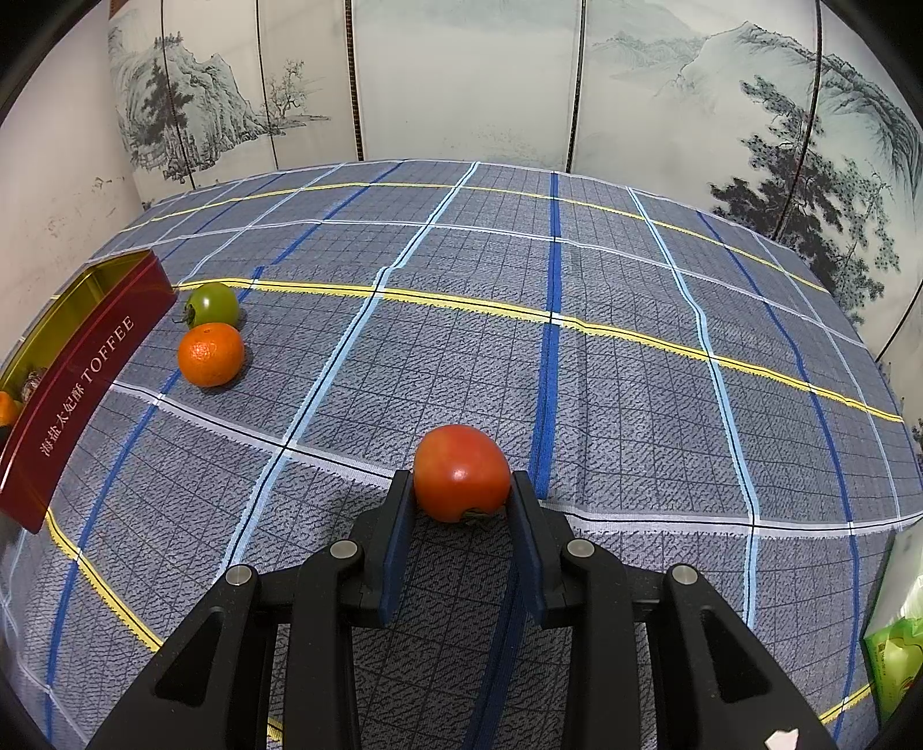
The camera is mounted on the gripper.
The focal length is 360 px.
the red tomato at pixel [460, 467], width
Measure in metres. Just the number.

0.030

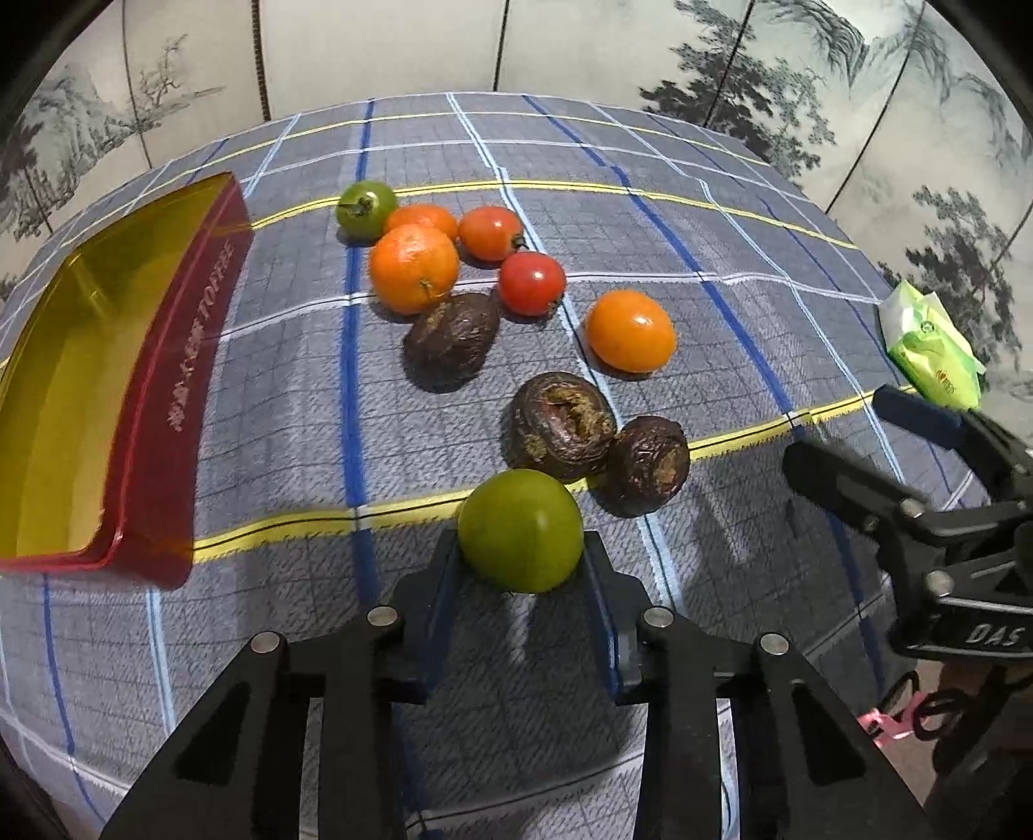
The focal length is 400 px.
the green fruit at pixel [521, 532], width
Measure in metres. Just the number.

0.035

